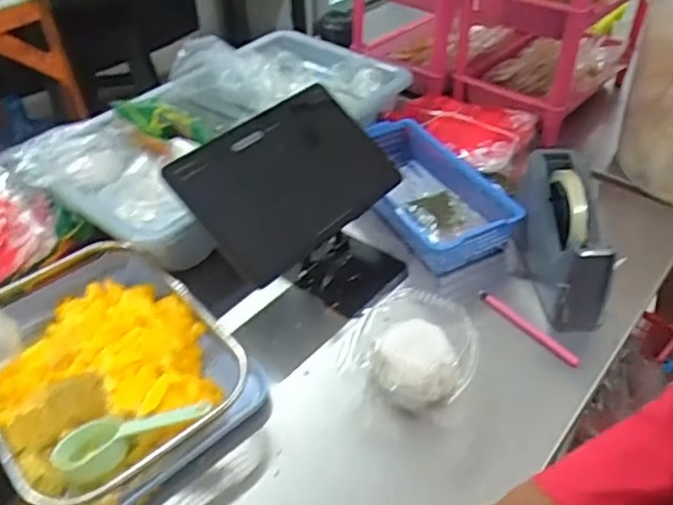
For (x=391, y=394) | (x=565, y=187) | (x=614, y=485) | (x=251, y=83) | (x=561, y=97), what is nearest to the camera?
(x=614, y=485)

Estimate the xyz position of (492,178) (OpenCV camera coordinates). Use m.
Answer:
(0.208, -0.099, 0.819)

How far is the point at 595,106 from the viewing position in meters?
1.011

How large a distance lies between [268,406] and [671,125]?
23.74 inches

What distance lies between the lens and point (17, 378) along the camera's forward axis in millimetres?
560

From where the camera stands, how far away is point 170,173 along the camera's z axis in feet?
2.047

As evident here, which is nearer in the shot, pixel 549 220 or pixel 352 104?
pixel 549 220

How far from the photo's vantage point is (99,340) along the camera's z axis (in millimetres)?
606

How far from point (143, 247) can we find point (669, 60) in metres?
0.672

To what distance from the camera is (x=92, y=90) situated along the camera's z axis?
7.265 ft

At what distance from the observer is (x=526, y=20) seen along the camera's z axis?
2.950 feet

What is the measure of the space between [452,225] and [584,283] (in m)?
0.187

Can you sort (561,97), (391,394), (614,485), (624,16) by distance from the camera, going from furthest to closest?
1. (624,16)
2. (561,97)
3. (391,394)
4. (614,485)

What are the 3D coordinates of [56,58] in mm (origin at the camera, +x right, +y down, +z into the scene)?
(-732, -506, 1606)

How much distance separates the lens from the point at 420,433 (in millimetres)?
560

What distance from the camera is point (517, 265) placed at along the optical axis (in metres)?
0.740

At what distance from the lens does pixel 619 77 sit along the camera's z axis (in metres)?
1.008

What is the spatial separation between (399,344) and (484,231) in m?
0.204

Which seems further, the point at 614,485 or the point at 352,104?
the point at 352,104

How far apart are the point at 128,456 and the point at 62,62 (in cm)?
137.6

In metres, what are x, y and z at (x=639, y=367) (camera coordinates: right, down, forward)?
(0.632, 0.239, 1.280)

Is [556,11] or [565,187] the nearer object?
[565,187]

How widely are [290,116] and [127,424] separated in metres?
0.382
